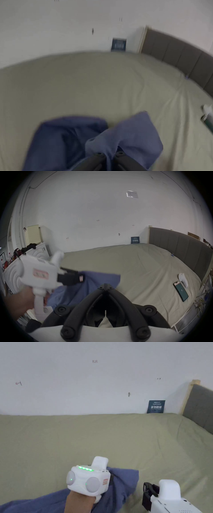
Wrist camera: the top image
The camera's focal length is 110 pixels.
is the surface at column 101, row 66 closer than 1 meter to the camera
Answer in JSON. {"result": true}
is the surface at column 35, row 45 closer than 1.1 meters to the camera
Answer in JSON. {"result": true}
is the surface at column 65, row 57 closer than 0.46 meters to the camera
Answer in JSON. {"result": false}
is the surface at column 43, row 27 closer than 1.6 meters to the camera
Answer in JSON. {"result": true}
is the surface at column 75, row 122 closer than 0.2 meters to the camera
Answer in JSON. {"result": false}
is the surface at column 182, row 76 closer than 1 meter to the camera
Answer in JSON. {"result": true}
